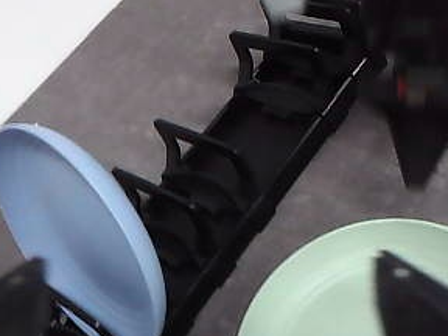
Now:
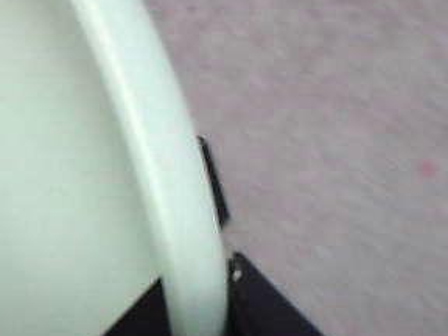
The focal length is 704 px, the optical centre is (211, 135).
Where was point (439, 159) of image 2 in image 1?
out of view
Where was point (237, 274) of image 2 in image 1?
on the gripper
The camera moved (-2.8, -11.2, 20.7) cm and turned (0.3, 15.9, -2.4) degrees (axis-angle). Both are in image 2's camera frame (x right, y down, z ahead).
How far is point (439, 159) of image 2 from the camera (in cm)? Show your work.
Match in image 1: out of view, so can't triangulate
Estimated depth ~ 46.2 cm
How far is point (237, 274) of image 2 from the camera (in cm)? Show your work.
Match in image 1: it moves with the camera, so can't triangulate
Estimated depth ~ 11.9 cm
